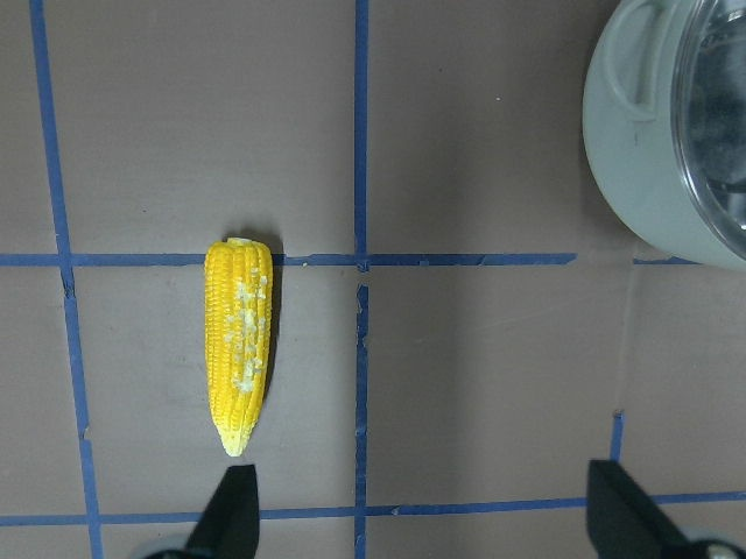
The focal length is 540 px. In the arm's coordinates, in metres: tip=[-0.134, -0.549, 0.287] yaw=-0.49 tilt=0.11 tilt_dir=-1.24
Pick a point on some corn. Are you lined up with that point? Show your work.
Corn: at (239, 262)
Going straight down, the gripper lands at: (364, 283)
Error right in the picture ≈ -0.094 m
Error up in the picture ≈ 0.028 m
Picture right, in the arm's axes = (cos(yaw), sin(yaw)) = (cos(-0.49), sin(-0.49)) = (0.882, -0.471)
Picture up, in the arm's axes = (-sin(yaw), cos(yaw)) = (0.471, 0.882)
Move = error right · picture right + error up · picture up = -0.094 · (0.882, -0.471) + 0.028 · (0.471, 0.882) = (-0.070, 0.069) m
Target = tip + move = (-0.134, -0.549) + (-0.070, 0.069) = (-0.204, -0.480) m
Distance to move = √((-0.070)² + 0.069²) = 0.098 m
Lined up (within 0.02 m)? 0.098 ≥ 0.02, so no
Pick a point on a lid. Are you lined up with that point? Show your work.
Lid: at (711, 189)
Going straight down, the gripper lands at: (364, 283)
Error right in the picture ≈ 0.219 m
Error up in the picture ≈ 0.076 m
Picture right, in the arm's axes = (cos(yaw), sin(yaw)) = (cos(-0.49), sin(-0.49)) = (0.882, -0.471)
Picture up, in the arm's axes = (-sin(yaw), cos(yaw)) = (0.471, 0.882)
Move = error right · picture right + error up · picture up = 0.219 · (0.882, -0.471) + 0.076 · (0.471, 0.882) = (0.229, -0.036) m
Target = tip + move = (-0.134, -0.549) + (0.229, -0.036) = (0.095, -0.585) m
Distance to move = √(0.229² + (-0.036)²) = 0.232 m
Lined up (within 0.02 m)? 0.232 ≥ 0.02, so no
